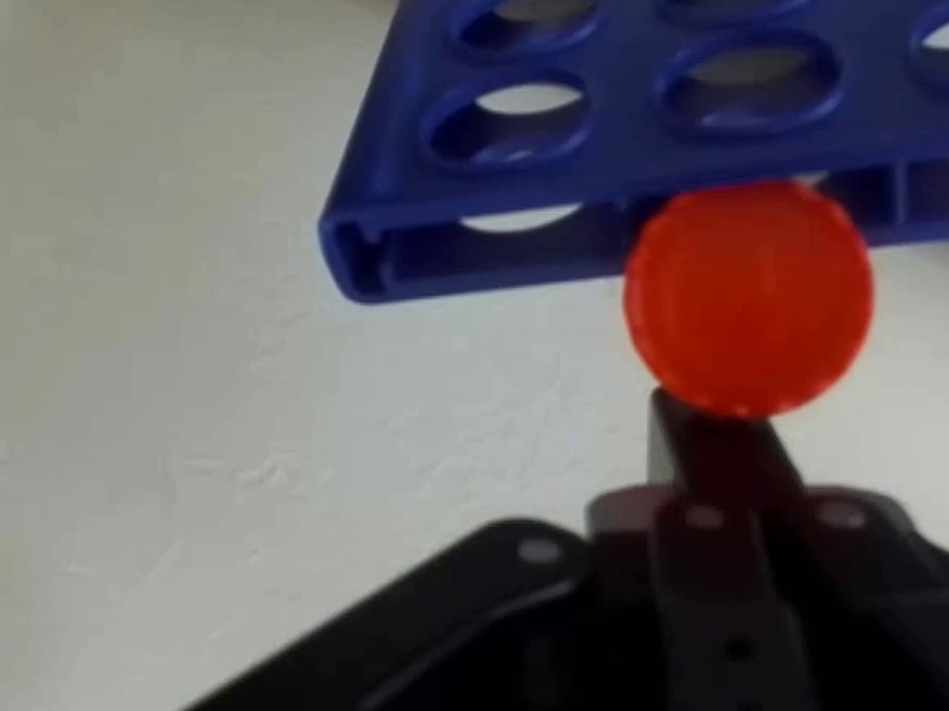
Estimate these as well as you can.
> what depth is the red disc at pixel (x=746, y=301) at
15.2cm
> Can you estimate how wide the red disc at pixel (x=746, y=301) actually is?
3.1cm
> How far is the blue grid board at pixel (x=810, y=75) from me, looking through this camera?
16.7cm
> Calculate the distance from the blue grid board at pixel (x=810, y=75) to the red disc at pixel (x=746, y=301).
3.8cm
